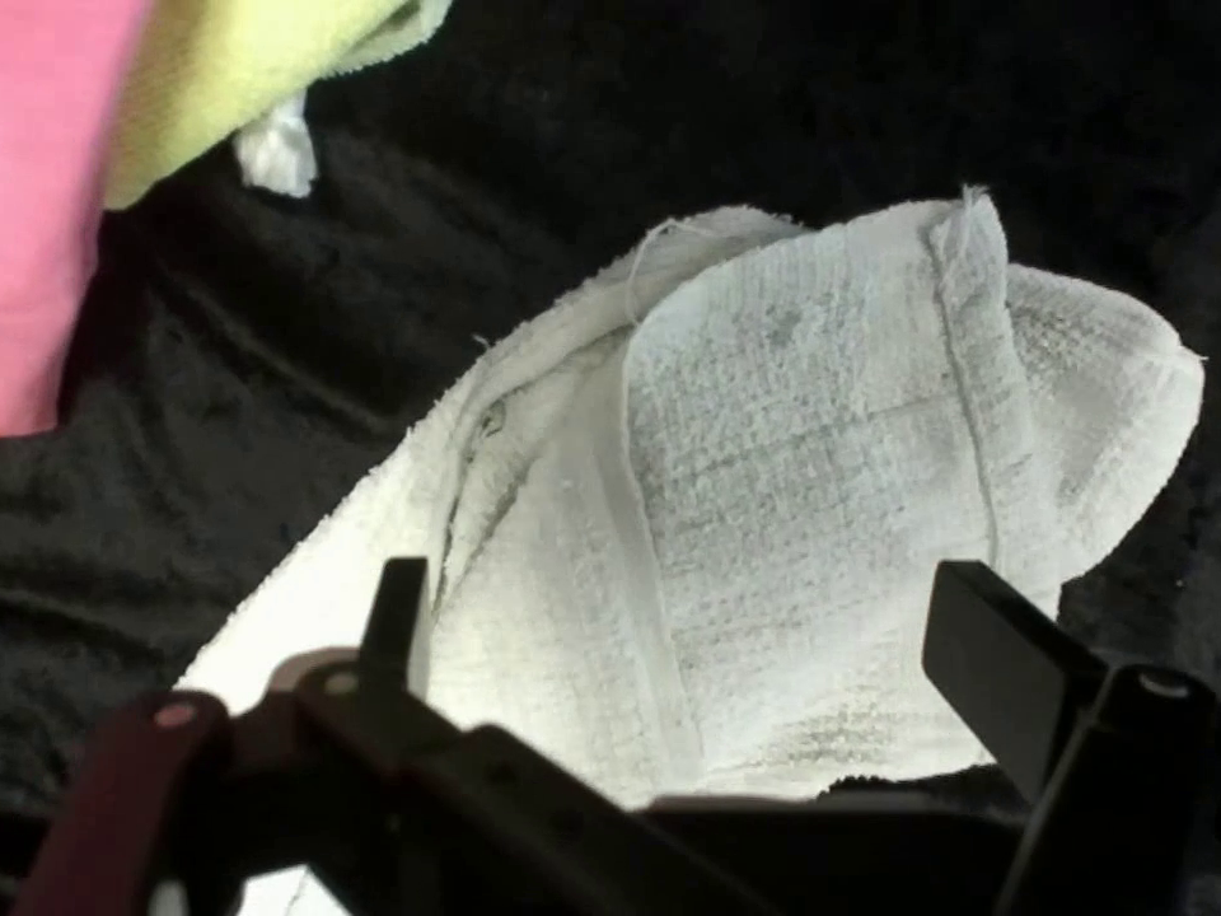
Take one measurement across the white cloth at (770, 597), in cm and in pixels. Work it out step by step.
Actual size ≈ 15.4 cm
Endpoints: (507, 341), (947, 770)
Size in pixels = √((947 − 507)² + (770 − 341)²) = 615 px
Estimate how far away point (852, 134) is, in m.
0.211
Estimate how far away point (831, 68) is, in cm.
20.8
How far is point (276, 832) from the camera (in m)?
0.112
